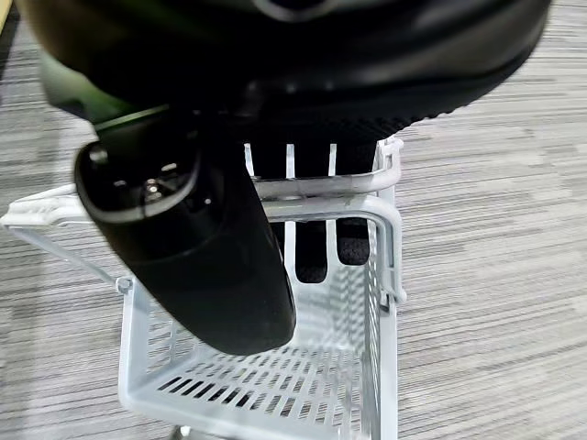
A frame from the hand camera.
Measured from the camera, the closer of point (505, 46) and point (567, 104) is point (505, 46).
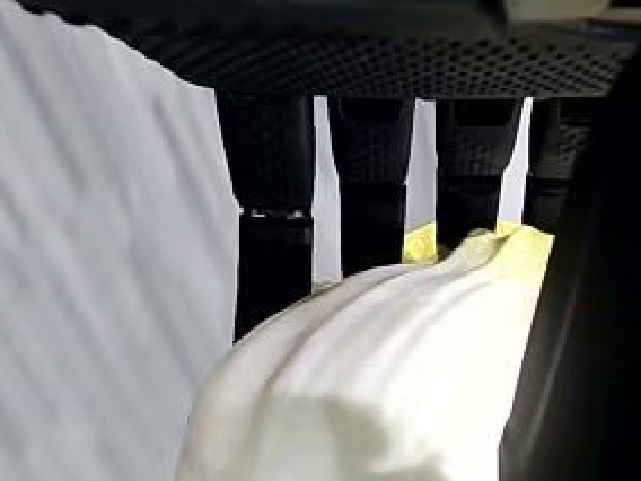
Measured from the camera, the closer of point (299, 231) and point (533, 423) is point (533, 423).
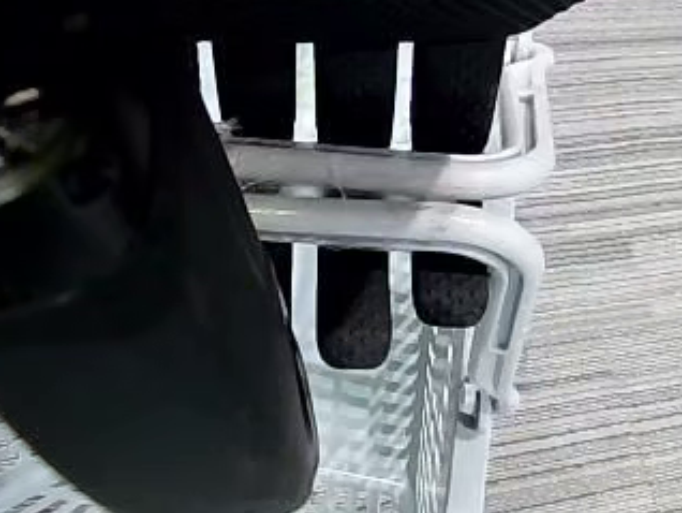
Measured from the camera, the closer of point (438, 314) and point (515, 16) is point (515, 16).
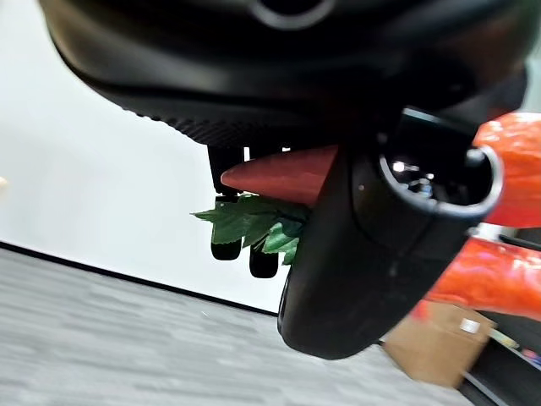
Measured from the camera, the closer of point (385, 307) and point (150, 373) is point (385, 307).
